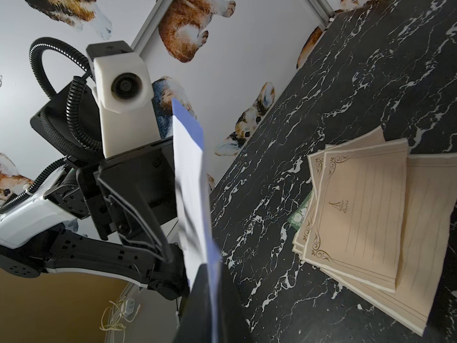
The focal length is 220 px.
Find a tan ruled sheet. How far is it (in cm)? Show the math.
Position in the image: (352, 245)
Edge pixels: (348, 276), (364, 147)
Size in pixels = sqrt((364 - 348)^2 + (276 - 147)^2) = 130 px
Physical size: about 17.9 cm
Depth = focal length * physical size / size in pixels = 220 * 17.9 / 130 = 30.3 cm
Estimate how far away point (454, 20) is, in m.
0.365
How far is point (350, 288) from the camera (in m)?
0.293
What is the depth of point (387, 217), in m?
0.284
